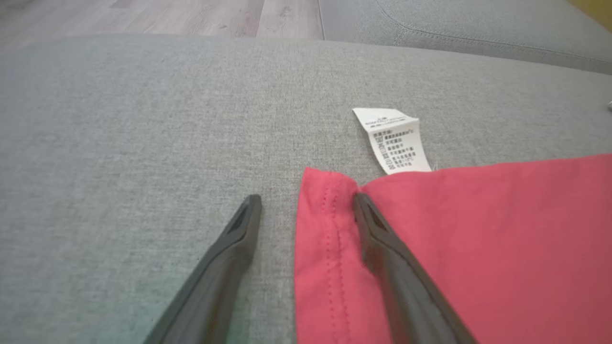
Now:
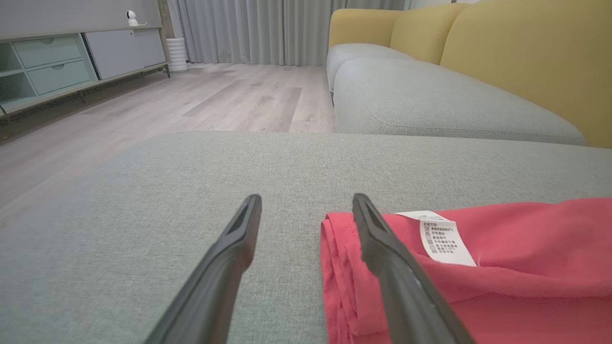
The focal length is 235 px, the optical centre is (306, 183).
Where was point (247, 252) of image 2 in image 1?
on the gripper
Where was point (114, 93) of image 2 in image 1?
out of view
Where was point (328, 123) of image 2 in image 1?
[308, 21]
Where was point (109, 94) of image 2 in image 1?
out of view
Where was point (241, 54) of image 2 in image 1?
out of view
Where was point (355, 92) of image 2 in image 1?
out of view
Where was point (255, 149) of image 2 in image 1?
[197, 81]
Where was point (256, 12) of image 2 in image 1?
out of view
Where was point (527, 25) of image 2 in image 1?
out of view
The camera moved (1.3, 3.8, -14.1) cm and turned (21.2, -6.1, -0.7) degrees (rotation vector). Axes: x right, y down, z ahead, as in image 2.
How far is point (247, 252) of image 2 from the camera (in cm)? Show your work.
Same point in image 1: it moves with the camera, so can't triangulate
Depth by eye ≈ 8.0 cm
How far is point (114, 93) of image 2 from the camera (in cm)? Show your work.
Same point in image 1: out of view, so can't triangulate
Depth by eye ≈ 189.8 cm
